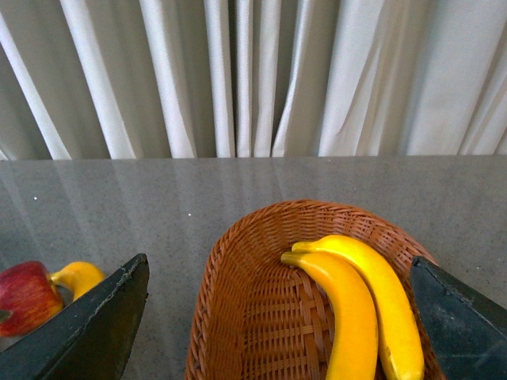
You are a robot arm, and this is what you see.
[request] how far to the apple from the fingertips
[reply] 0.321 metres
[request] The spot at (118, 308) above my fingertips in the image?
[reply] no
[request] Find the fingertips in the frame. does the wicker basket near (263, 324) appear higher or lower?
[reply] lower
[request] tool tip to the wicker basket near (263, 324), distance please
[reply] 0.252 metres
